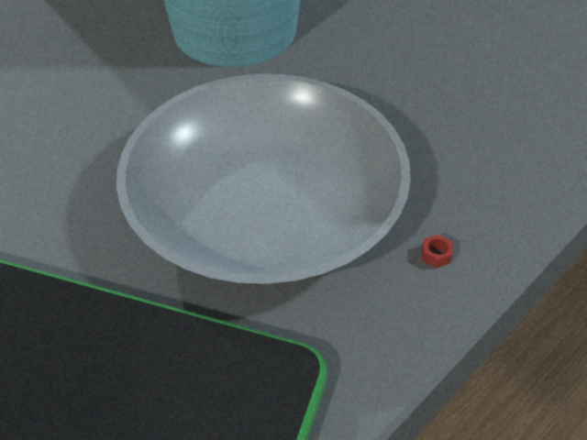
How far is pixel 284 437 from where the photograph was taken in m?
0.22

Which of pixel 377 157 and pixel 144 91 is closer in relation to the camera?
pixel 377 157

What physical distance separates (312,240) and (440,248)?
0.04 metres

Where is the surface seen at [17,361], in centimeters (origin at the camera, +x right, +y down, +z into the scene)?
(-8.2, 4.2, 23.9)

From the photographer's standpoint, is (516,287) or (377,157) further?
(377,157)

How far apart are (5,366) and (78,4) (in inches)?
7.79

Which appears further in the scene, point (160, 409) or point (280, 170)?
point (280, 170)

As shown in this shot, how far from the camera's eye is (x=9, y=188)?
0.973ft

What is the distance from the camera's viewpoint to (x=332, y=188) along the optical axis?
0.954 feet

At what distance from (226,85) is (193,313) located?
98 mm

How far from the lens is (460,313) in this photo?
0.26 m

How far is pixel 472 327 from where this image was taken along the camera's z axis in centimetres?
25.6

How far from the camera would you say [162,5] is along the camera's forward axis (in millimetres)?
373

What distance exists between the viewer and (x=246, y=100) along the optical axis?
0.31m

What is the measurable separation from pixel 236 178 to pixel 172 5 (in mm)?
85

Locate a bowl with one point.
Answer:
[263,179]

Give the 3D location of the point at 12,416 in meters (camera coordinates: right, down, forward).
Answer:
(-0.079, 0.055, 0.227)

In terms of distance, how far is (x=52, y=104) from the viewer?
327 millimetres
